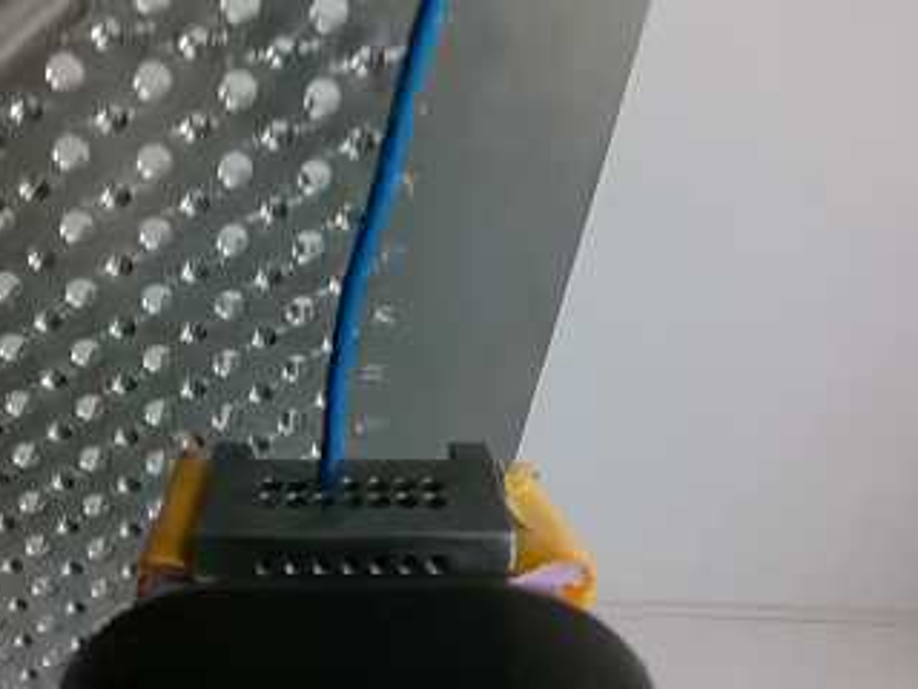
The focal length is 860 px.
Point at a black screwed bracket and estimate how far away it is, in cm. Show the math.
Position in the image: (411, 523)
Edges: (199, 513), (506, 513)
Span in the image = 506 − 199 = 307 px
True span ≈ 4.0 cm
Distance = focal length × true span / span in the image = 860 × 4.0 / 307 = 11.2 cm
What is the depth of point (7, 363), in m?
0.247
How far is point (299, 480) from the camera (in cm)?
12.1
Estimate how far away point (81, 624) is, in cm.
31.2
